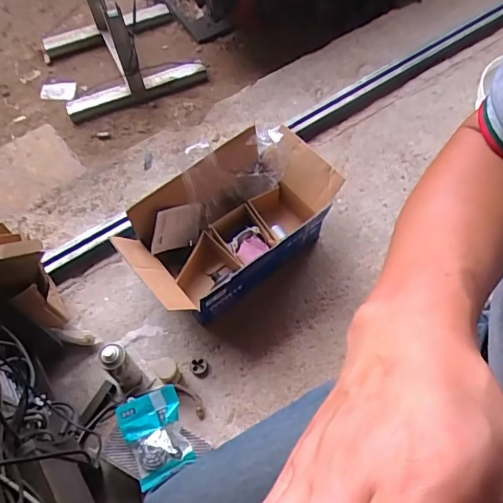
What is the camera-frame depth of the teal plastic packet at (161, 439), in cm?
84.4
